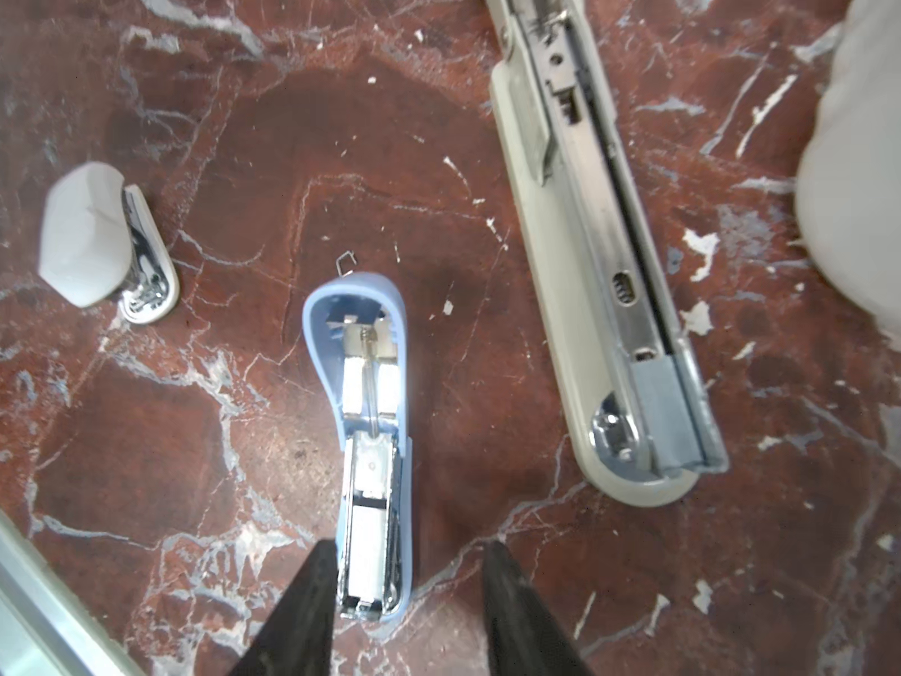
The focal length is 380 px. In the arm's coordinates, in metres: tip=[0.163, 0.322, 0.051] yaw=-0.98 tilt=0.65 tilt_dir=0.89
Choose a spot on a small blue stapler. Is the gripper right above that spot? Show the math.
Small blue stapler: pixel (369, 422)
Where the gripper would land: (427, 509)
Error right in the image ≈ -0.015 m
Error up in the image ≈ 0.030 m
Image right, in the arm's axes = (cos(yaw), sin(yaw)) = (cos(-0.98), sin(-0.98)) = (0.557, -0.830)
Image up, in the arm's axes = (-sin(yaw), cos(yaw)) = (0.830, 0.557)
Move = error right · image right + error up · image up = -0.015 · (0.557, -0.830) + 0.030 · (0.830, 0.557) = (0.017, 0.029) m
Target = tip + move = (0.163, 0.322) + (0.017, 0.029) = (0.180, 0.351) m
Distance to move = √(0.017² + 0.029²) = 0.034 m
Lined up (within 0.02 m)? 0.034 ≥ 0.02, so no
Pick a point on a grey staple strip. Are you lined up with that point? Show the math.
Grey staple strip: pixel (658, 406)
Where the gripper would land: (427, 509)
Error right in the image ≈ 0.065 m
Error up in the image ≈ 0.034 m
Image right, in the arm's axes = (cos(yaw), sin(yaw)) = (cos(-0.98), sin(-0.98)) = (0.557, -0.830)
Image up, in the arm's axes = (-sin(yaw), cos(yaw)) = (0.830, 0.557)
Move = error right · image right + error up · image up = 0.065 · (0.557, -0.830) + 0.034 · (0.830, 0.557) = (0.064, -0.035) m
Target = tip + move = (0.163, 0.322) + (0.064, -0.035) = (0.227, 0.287) m
Distance to move = √(0.064² + (-0.035)²) = 0.073 m
Lined up (within 0.02 m)? 0.073 ≥ 0.02, so no
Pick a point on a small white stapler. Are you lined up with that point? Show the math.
Small white stapler: pixel (100, 239)
Where the gripper would land: (427, 509)
Error right in the image ≈ -0.112 m
Error up in the image ≈ 0.092 m
Image right, in the arm's axes = (cos(yaw), sin(yaw)) = (cos(-0.98), sin(-0.98)) = (0.557, -0.830)
Image up, in the arm's axes = (-sin(yaw), cos(yaw)) = (0.830, 0.557)
Move = error right · image right + error up · image up = -0.112 · (0.557, -0.830) + 0.092 · (0.830, 0.557) = (0.014, 0.144) m
Target = tip + move = (0.163, 0.322) + (0.014, 0.144) = (0.177, 0.466) m
Distance to move = √(0.014² + 0.144²) = 0.145 m
Lined up (within 0.02 m)? 0.145 ≥ 0.02, so no
